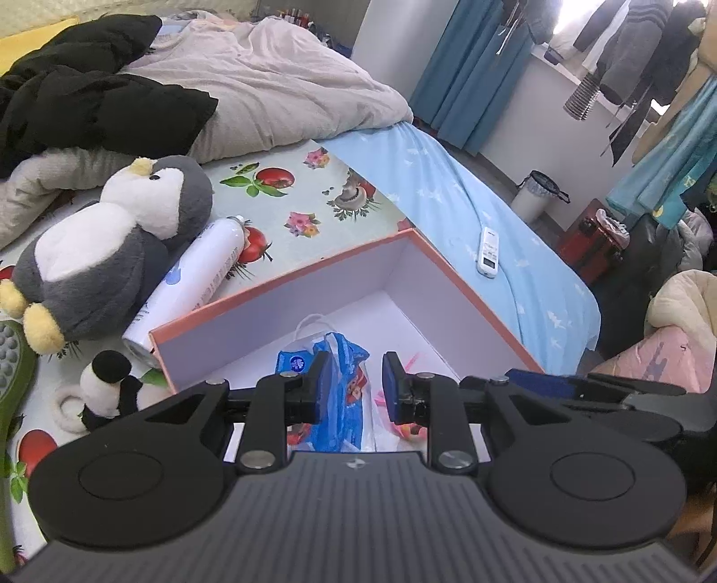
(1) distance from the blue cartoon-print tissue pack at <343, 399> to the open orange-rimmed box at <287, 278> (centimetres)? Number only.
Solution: 12.3
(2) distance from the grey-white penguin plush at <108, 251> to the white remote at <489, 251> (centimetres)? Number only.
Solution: 61.3
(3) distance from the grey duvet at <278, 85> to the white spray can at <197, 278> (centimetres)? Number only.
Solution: 53.6
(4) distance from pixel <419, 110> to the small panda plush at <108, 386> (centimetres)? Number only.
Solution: 253.1
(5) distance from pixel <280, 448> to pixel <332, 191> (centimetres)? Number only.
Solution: 56.5
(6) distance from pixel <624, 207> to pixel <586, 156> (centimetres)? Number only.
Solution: 105.6
